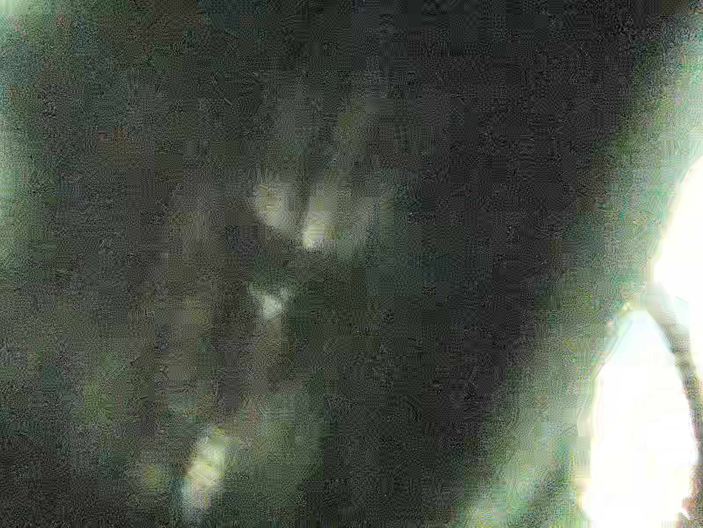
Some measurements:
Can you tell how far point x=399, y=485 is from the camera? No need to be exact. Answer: 0.04 m
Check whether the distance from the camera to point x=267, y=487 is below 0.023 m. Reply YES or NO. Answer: NO
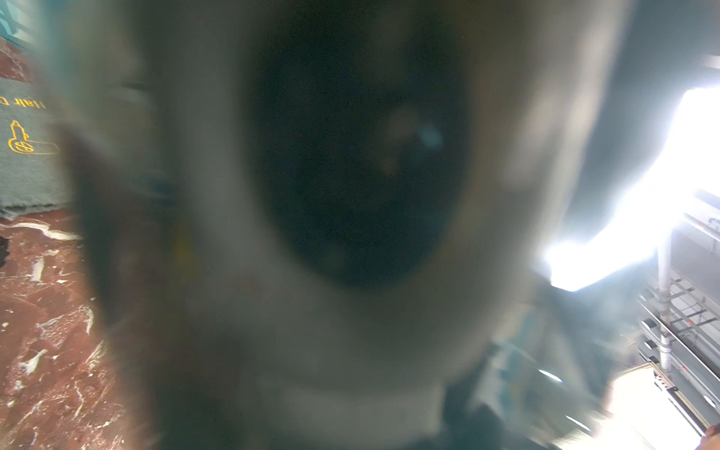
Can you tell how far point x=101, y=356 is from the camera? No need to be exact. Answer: 0.33 m
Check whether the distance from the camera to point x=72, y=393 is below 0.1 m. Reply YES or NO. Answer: NO
